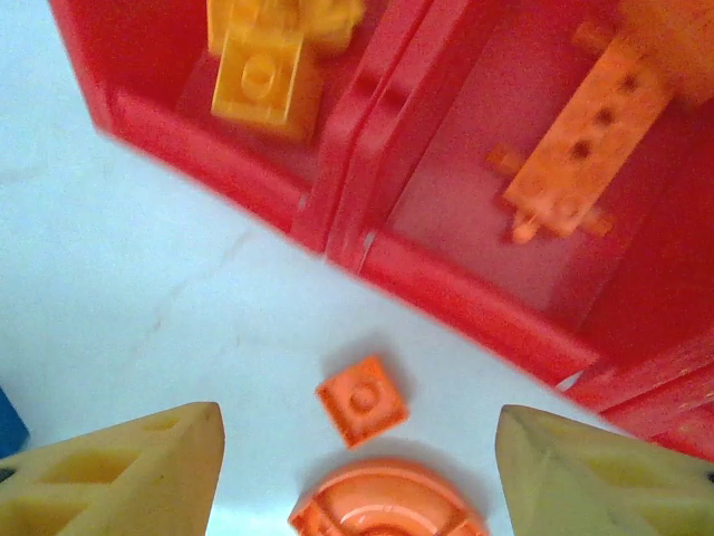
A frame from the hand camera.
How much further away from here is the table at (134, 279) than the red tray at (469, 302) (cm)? 6.5 centimetres
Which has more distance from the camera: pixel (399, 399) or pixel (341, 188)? Pixel (399, 399)
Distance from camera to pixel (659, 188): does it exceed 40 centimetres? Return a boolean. False
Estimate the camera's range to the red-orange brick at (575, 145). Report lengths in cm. 17.5 centimetres
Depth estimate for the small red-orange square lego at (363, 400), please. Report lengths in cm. 19.9 centimetres
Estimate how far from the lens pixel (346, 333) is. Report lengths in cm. 20.8 centimetres
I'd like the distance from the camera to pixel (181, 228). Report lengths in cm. 22.0 centimetres
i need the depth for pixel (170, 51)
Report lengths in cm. 19.6 centimetres
